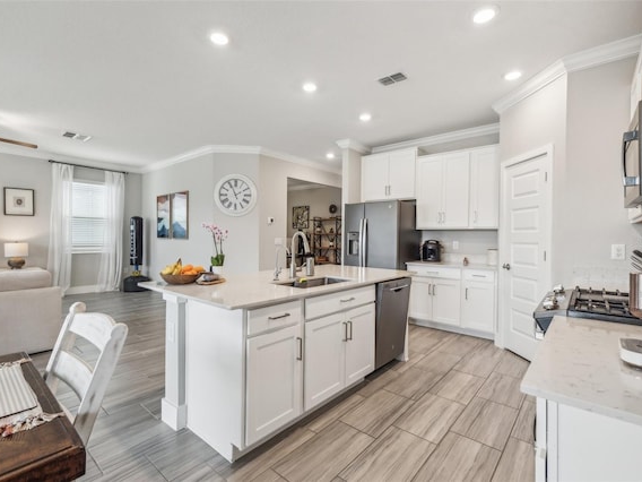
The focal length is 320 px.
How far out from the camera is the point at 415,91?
3.23 metres

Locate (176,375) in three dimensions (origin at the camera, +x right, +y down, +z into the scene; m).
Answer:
(-0.92, 0.86, 2.03)

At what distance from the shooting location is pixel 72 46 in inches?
95.2

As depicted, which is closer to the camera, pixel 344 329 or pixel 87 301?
pixel 344 329

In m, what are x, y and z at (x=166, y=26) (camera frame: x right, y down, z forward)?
(-1.07, -1.49, 2.20)

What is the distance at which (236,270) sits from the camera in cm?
533

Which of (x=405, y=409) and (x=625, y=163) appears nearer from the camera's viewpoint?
(x=625, y=163)

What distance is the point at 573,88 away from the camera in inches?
107

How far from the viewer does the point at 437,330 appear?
168 inches

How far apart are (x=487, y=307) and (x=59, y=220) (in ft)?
23.6

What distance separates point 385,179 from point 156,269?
500 cm

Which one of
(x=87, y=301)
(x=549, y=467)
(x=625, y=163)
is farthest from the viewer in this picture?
(x=87, y=301)

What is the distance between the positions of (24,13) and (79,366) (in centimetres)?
240

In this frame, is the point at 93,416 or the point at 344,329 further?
the point at 344,329

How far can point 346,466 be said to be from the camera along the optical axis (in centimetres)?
174

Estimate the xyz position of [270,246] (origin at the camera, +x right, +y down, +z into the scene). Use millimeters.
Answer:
(-880, 88, 5560)

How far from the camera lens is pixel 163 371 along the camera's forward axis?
286 centimetres

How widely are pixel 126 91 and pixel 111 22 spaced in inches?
46.2

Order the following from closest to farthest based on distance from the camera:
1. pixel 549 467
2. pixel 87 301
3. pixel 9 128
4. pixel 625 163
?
1. pixel 549 467
2. pixel 625 163
3. pixel 9 128
4. pixel 87 301

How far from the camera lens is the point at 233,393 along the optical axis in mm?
1720

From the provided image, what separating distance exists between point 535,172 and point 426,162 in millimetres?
1528

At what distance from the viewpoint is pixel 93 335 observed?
111cm

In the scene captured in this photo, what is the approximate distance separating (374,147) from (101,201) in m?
5.55
